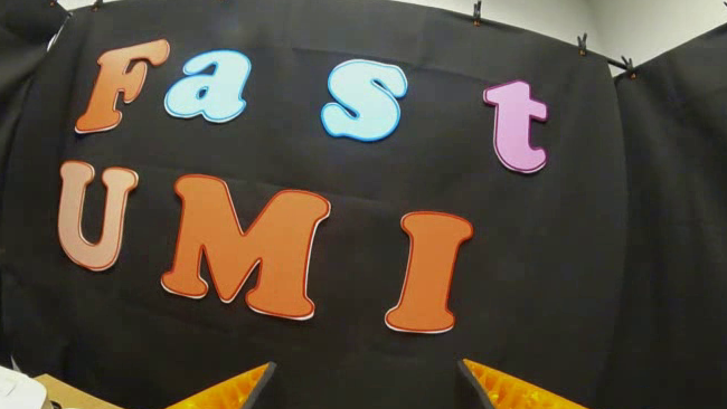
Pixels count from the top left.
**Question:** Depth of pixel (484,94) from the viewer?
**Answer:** 84.1 centimeters.

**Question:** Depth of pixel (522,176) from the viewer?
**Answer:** 80.7 centimeters.

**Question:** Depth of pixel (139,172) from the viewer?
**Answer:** 72.5 centimeters.

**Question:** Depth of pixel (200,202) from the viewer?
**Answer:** 73.0 centimeters.

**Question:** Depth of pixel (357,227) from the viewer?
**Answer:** 75.1 centimeters.

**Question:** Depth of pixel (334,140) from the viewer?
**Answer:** 78.2 centimeters.

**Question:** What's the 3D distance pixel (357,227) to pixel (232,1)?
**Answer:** 82.2 centimeters.

